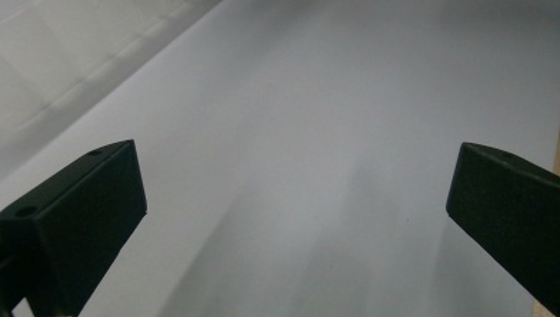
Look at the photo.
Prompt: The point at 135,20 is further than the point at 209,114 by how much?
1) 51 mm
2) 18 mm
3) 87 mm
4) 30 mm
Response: 4

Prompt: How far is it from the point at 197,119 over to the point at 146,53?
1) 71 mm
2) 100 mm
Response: 1

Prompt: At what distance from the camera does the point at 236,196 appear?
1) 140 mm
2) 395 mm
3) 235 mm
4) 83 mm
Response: 1

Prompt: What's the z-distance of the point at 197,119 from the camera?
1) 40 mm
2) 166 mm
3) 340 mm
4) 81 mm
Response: 2

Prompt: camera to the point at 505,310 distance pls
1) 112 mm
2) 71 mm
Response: 1

